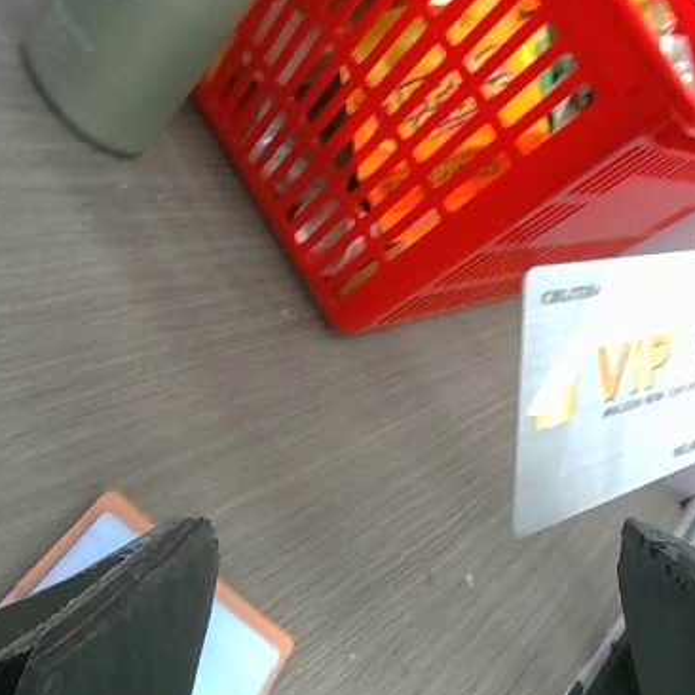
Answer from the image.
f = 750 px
Is the red basket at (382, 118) left or right of the gripper, and by how much? [cm] -> 2.1 centimetres left
Does the end effector need a leftward or rightward shift to align with the pale credit card? -> right
What is the forward (approach-axis) distance from the jaw tips to the pale credit card? [cm] -> 3.7 centimetres
Along the approach axis only, how far from the fingertips to the red basket? [cm] -> 30.1 centimetres
